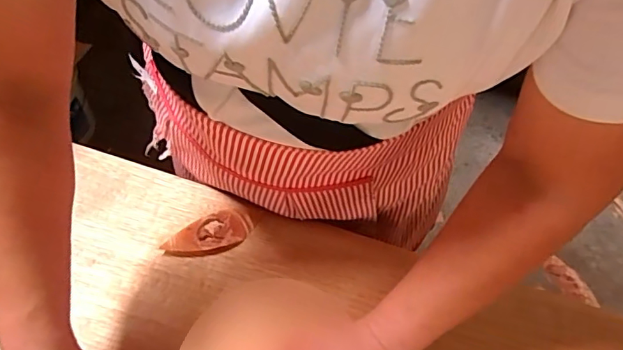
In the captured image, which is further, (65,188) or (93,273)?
(93,273)

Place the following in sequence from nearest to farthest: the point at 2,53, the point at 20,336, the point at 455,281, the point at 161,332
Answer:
1. the point at 2,53
2. the point at 20,336
3. the point at 455,281
4. the point at 161,332

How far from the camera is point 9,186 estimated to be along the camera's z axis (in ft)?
1.07

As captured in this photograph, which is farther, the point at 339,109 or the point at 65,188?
the point at 65,188

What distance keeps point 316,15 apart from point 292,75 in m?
0.04

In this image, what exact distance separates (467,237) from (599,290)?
1208 millimetres

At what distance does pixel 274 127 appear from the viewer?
0.37 m

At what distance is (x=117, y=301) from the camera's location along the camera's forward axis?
18.77 inches

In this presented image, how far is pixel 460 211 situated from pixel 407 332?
0.11 meters

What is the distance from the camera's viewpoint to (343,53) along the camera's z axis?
234 millimetres

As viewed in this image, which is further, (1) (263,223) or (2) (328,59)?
(1) (263,223)

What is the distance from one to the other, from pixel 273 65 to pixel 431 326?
0.26 meters

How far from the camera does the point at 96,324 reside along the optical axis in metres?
0.46

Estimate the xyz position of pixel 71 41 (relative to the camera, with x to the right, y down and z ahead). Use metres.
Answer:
(-0.168, -0.094, 0.341)

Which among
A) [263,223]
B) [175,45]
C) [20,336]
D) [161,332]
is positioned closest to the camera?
[175,45]

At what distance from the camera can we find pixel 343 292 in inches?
19.39

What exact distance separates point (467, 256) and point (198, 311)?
0.26 meters

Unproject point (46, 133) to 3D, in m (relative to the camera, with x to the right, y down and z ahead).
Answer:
(-0.187, -0.029, 0.344)

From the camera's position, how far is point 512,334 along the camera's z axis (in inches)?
19.36

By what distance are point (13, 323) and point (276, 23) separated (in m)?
0.28

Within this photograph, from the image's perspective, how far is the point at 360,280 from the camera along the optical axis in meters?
0.51

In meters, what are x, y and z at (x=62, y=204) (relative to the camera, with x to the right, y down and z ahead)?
(-0.187, 0.022, 0.366)

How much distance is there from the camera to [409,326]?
1.350ft
